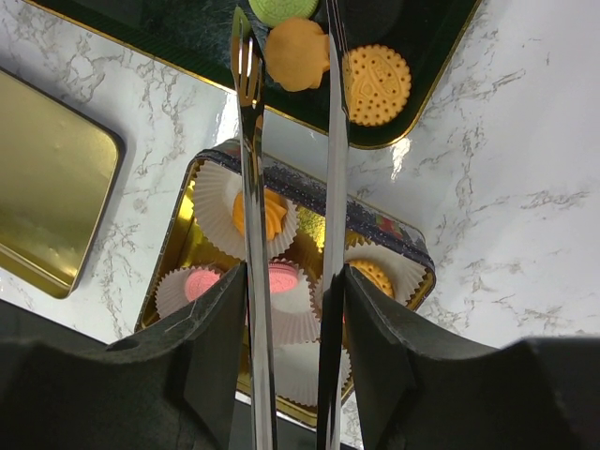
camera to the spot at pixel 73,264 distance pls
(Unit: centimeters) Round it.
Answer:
34 centimeters
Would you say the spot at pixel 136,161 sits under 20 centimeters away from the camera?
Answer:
no
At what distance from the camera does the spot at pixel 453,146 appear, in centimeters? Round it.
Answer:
24 centimeters
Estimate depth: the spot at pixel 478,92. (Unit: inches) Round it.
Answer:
9 inches
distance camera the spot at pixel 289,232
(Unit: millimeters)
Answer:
257 millimeters
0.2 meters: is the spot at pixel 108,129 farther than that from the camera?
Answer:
yes
